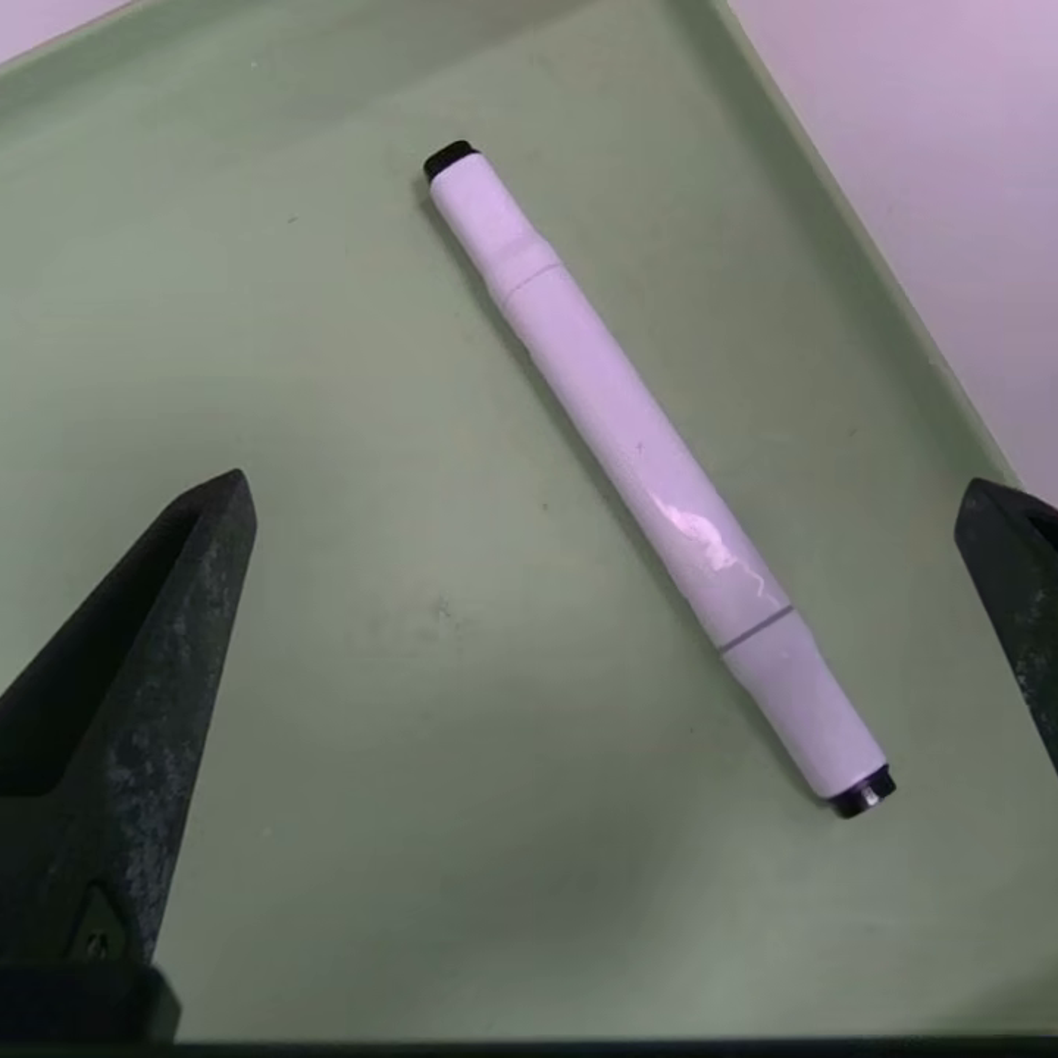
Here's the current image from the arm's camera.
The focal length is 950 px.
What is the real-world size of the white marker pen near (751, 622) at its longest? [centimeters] 15.1 cm
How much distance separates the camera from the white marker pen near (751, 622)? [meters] 0.170 m
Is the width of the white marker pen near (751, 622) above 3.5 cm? no
